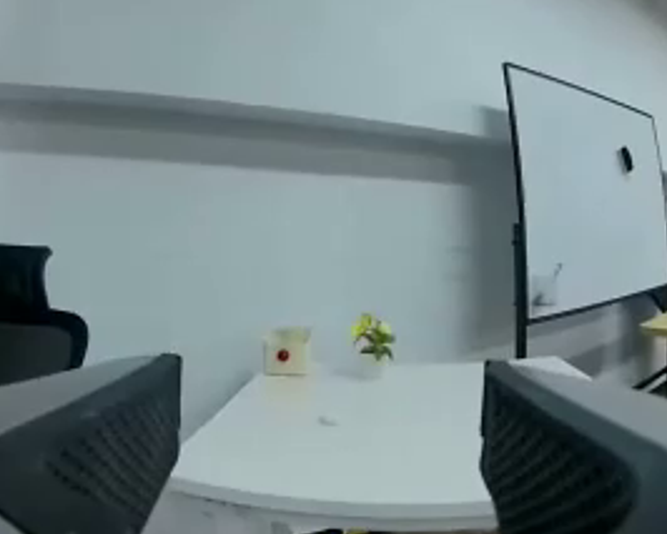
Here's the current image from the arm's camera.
In the actual world, the spot at pixel x=427, y=36 is how far from the spot at pixel x=184, y=196? No need to be exact.
107 cm
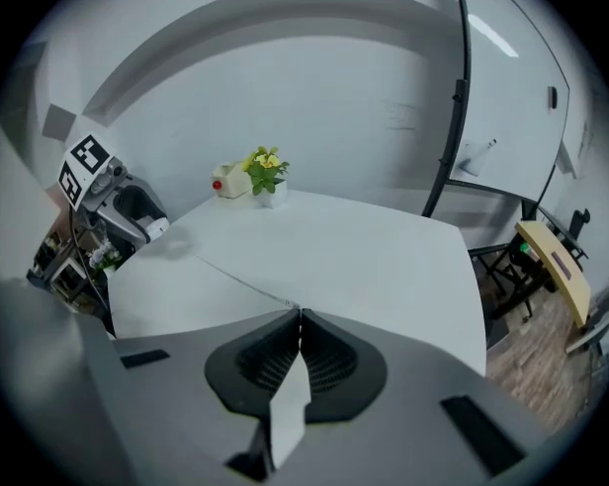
In the actual world, the spot at pixel x=371, y=172 is how far from the spot at pixel x=351, y=287? No need to be exact.
66 cm
